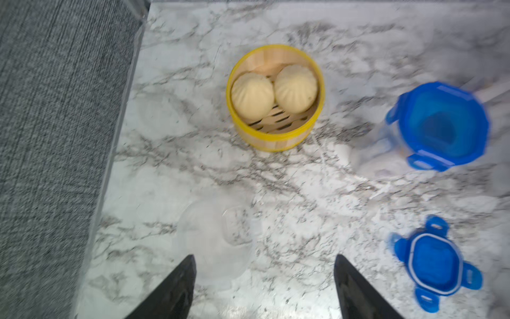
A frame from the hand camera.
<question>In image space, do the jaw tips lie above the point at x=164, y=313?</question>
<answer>Yes.</answer>
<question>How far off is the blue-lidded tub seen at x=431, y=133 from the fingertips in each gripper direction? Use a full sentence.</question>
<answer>Expressed in the hand's own frame, the displacement to the blue-lidded tub seen at x=431, y=133 is 0.170 metres right, 0.032 metres up and 0.108 metres forward.</answer>
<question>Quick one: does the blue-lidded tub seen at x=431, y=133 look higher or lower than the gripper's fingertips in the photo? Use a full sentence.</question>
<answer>The blue-lidded tub seen at x=431, y=133 is higher in the photo.</answer>
